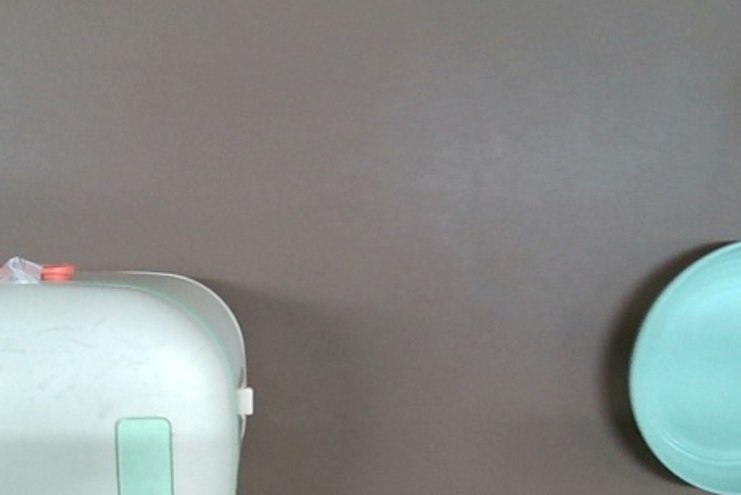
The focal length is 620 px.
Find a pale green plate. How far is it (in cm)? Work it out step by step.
Pixel: (727, 358)
Endpoints: (725, 247), (725, 494)
Size in pixels = 494 - 247 = 247 px
Actual size: about 19.2 cm
Depth = focal length * actual size / size in pixels = 620 * 19.2 / 247 = 48.2 cm
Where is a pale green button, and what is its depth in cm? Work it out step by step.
Pixel: (142, 439)
Endpoints: (118, 463), (171, 462)
Size in pixels = sqrt((171 - 118)^2 + (463 - 462)^2) = 53 px
Actual size: about 2.5 cm
Depth = focal length * actual size / size in pixels = 620 * 2.5 / 53 = 29.2 cm
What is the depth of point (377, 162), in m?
0.45
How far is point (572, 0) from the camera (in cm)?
44.0
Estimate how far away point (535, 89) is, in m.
0.45
